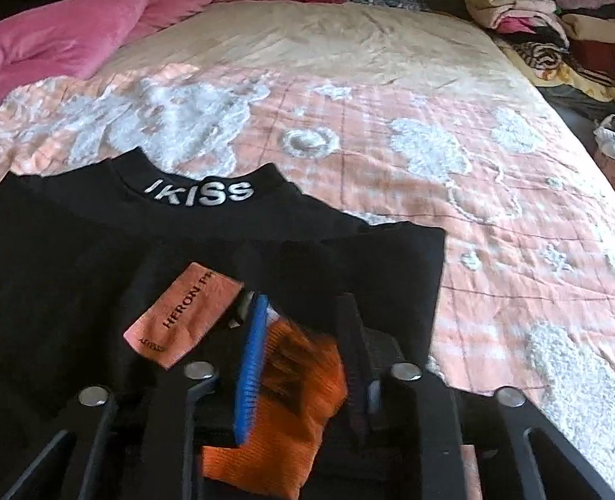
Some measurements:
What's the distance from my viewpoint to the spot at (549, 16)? 91.3 cm.
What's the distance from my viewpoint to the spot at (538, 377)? 17.7 cm.
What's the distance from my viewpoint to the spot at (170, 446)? 5.4 cm.
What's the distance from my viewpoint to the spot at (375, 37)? 77.3 cm.
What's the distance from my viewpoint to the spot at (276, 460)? 13.6 cm.
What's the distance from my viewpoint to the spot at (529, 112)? 49.6 cm.
